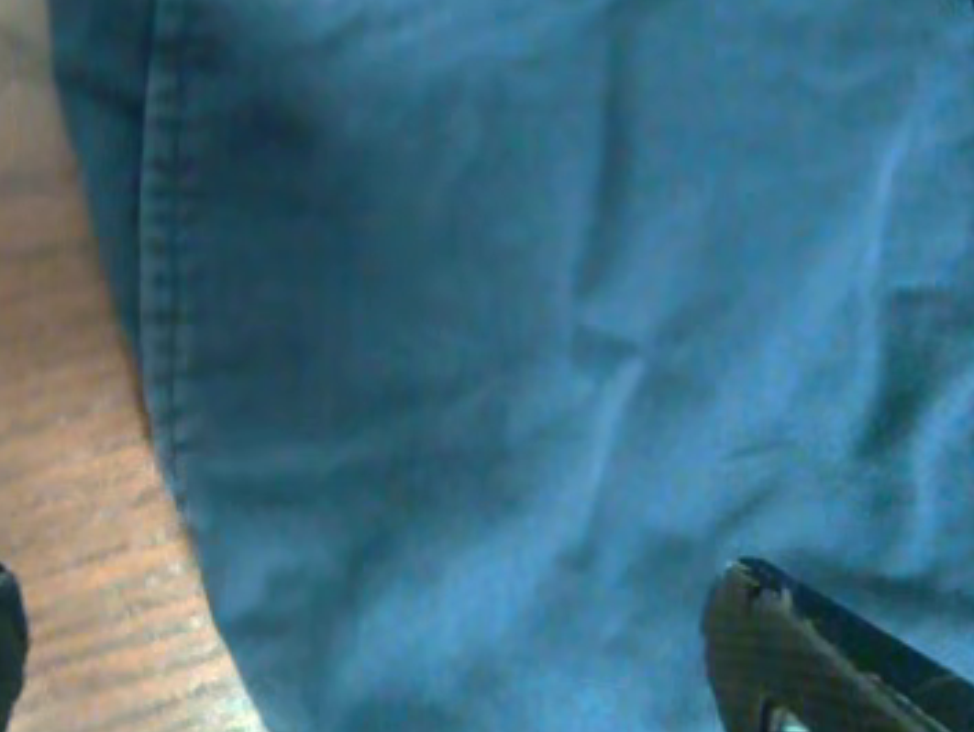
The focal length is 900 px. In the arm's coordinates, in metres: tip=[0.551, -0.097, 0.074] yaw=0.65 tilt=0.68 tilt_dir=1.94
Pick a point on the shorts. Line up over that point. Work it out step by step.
Shorts: pixel (658, 125)
Going straight down, the gripper lands at: (276, 545)
Offset right in the picture ≈ 0.085 m
Offset up in the picture ≈ 0.091 m
Picture right, in the arm's axes = (cos(yaw), sin(yaw)) = (cos(0.65), sin(0.65)) = (0.796, 0.605)
Picture up, in the arm's axes = (-sin(yaw), cos(yaw)) = (-0.605, 0.796)
Move = offset right · picture right + offset up · picture up = 0.085 · (0.796, 0.605) + 0.091 · (-0.605, 0.796) = (0.013, 0.124) m
Target = tip + move = (0.551, -0.097) + (0.013, 0.124) = (0.564, 0.027) m
Distance to move = √(0.013² + 0.124²) = 0.125 m
Lined up to begin with (within 0.02 m)? 0.125 ≥ 0.02, so no
